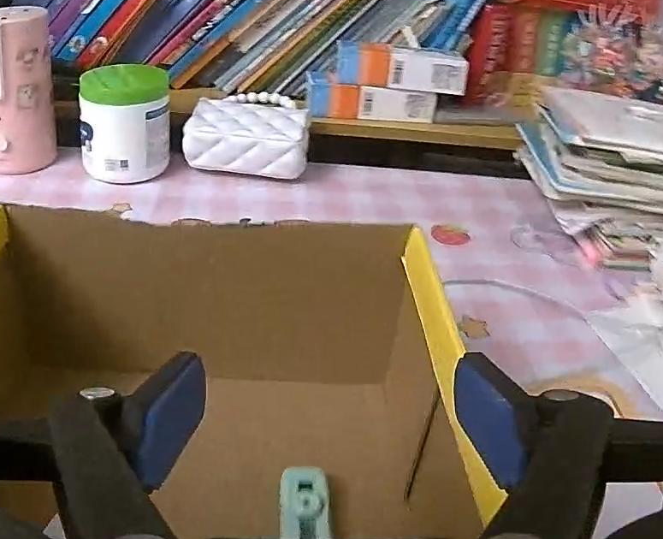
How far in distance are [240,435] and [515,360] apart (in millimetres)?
208

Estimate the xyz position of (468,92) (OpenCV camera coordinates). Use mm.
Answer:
(170, -216, 757)

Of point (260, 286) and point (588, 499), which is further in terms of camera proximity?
point (260, 286)

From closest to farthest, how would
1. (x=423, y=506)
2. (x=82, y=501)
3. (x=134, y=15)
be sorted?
1. (x=82, y=501)
2. (x=423, y=506)
3. (x=134, y=15)

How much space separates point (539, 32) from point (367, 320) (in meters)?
0.574

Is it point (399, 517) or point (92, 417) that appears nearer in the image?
point (92, 417)

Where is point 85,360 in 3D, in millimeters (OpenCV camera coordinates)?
(-158, 61, 391)

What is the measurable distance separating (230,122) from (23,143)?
0.221 meters

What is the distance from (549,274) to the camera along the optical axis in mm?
563

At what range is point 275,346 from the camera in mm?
395

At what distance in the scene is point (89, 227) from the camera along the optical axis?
0.340m

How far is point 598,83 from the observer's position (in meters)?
0.719

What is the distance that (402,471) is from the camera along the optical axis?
351mm

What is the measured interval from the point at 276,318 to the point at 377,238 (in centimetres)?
7.9

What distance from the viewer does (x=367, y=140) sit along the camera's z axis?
0.748 m

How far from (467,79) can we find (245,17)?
281 millimetres

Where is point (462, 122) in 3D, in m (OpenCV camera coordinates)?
(0.158, -0.175, 0.747)

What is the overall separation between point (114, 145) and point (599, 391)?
0.485 metres

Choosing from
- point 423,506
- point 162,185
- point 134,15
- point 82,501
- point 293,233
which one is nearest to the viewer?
point 82,501

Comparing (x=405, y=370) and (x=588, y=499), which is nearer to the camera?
(x=588, y=499)

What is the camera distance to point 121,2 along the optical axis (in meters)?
0.684

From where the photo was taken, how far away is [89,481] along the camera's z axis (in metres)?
0.070

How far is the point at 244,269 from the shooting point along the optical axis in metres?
0.363
